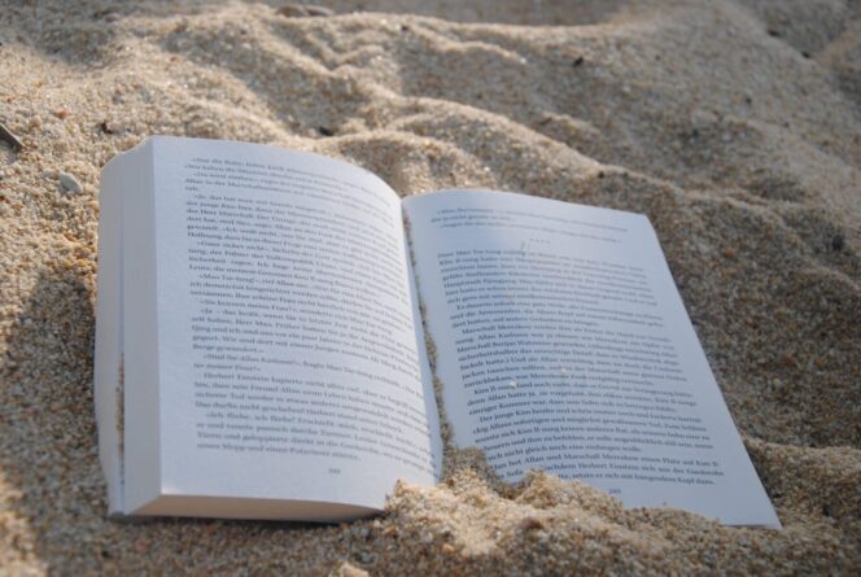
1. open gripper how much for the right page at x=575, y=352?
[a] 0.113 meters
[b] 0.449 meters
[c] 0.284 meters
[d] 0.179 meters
a
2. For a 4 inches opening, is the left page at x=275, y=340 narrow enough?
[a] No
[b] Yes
a
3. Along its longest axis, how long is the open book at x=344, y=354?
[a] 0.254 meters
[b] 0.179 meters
a
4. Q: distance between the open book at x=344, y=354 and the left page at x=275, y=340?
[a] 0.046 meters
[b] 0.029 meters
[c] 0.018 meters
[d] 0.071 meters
b
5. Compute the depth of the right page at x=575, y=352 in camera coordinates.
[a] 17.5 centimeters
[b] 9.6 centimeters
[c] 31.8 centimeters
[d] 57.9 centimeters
d
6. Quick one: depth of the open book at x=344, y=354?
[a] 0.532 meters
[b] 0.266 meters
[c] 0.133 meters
a
